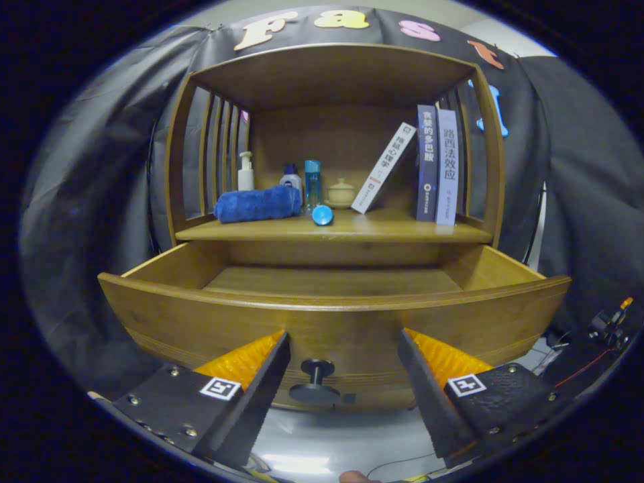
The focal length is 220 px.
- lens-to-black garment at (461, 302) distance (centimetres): Not in frame
- the rolled blue towel camera range (centimetres): 40
